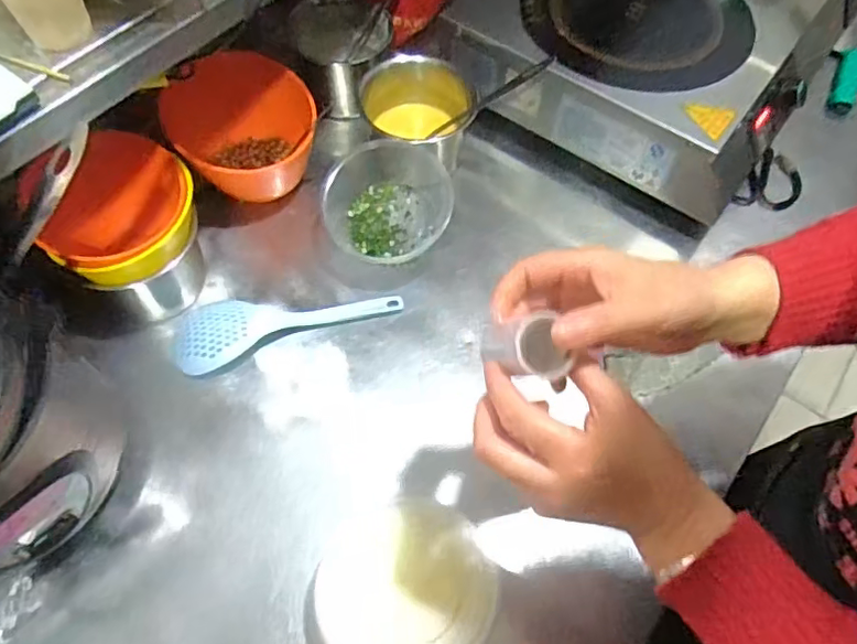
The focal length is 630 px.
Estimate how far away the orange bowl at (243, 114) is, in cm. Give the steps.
Edges: (158, 118), (317, 118)
Real size parallel to the image plane ≈ 18.6 cm
Apparent size = 317 - 158 = 159 px
Depth = focal length * real size / apparent size = 630 * 18.6 / 159 = 73.7 cm
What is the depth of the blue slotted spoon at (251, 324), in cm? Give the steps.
Edges: (178, 367), (397, 295)
Real size parallel to the image plane ≈ 24.5 cm
Apparent size = sqrt((397 - 178)^2 + (367 - 295)^2) = 231 px
Depth = focal length * real size / apparent size = 630 * 24.5 / 231 = 66.8 cm
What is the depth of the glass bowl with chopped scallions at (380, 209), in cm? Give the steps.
Edges: (321, 201), (454, 201)
Real size parallel to the image plane ≈ 15.4 cm
Apparent size = 454 - 321 = 133 px
Depth = focal length * real size / apparent size = 630 * 15.4 / 133 = 72.9 cm
